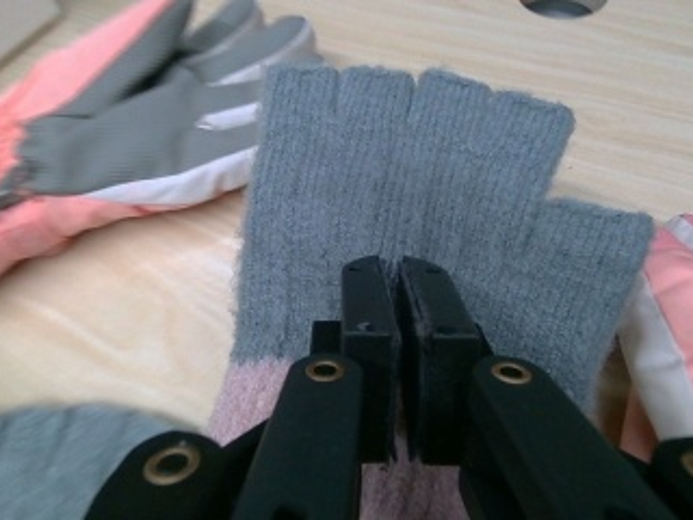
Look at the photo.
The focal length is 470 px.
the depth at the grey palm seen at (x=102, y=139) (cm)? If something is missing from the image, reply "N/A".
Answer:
About 19.7 centimeters.
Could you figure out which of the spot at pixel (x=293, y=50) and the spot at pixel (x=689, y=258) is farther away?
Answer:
The spot at pixel (x=293, y=50).
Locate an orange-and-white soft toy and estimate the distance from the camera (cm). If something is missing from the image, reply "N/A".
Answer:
N/A
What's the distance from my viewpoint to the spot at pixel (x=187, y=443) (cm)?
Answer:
About 5.9 centimeters.
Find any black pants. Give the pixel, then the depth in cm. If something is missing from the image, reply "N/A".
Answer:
N/A
